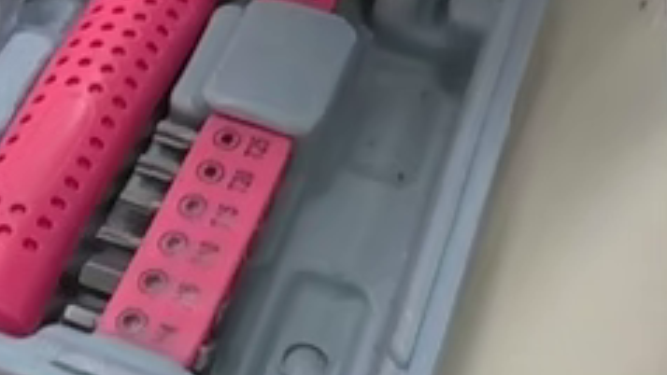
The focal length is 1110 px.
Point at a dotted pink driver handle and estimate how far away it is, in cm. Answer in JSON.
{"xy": [91, 118], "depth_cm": 18.9}
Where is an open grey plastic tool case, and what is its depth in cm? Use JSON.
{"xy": [334, 365], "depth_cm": 18.0}
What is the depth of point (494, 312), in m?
0.200
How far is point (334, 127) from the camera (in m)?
0.211
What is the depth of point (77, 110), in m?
0.189
